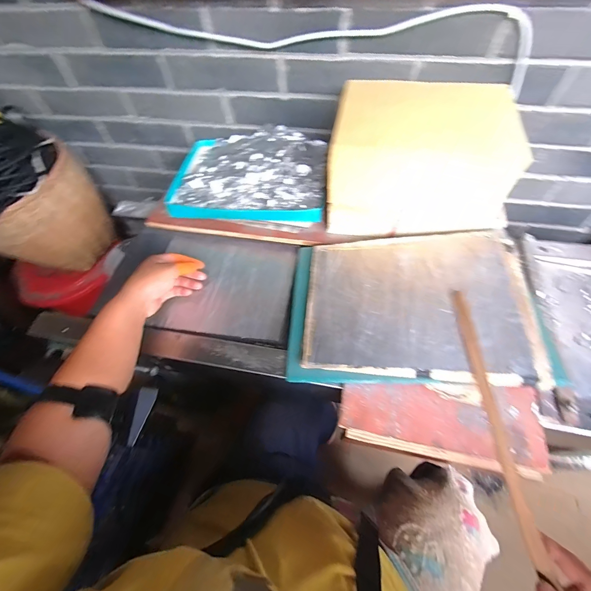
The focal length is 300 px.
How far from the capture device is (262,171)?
581 millimetres

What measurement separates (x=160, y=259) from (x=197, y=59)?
1.292 feet

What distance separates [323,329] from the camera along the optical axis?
1.358ft

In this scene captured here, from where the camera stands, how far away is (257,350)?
44.5cm

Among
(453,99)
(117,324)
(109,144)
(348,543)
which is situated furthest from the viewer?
(109,144)

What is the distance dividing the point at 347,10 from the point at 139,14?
369 millimetres

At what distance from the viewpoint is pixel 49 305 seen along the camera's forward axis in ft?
3.070

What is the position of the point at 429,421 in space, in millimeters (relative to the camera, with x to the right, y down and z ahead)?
(166, 155, 366)

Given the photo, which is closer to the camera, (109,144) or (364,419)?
(364,419)

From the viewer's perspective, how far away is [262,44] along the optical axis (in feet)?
1.730

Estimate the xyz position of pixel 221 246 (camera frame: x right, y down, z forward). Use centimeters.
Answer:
(-14.5, -9.5, 58.1)

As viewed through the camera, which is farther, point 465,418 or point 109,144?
point 109,144

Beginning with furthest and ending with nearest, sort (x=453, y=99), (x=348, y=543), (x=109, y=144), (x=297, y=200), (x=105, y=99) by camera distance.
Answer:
(x=109, y=144) → (x=105, y=99) → (x=297, y=200) → (x=453, y=99) → (x=348, y=543)

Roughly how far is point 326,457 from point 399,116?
84.4 cm

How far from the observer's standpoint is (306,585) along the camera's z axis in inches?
10.55

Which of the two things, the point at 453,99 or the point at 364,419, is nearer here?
the point at 364,419

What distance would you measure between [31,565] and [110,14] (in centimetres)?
78.0

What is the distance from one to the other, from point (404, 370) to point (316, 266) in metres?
0.208

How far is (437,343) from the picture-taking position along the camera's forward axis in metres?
0.360

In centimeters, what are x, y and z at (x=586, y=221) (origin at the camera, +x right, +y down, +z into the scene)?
(68.3, -17.3, 69.3)

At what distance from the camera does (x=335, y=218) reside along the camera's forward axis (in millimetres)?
505

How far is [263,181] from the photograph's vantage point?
577mm

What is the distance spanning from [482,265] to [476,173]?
12.8cm
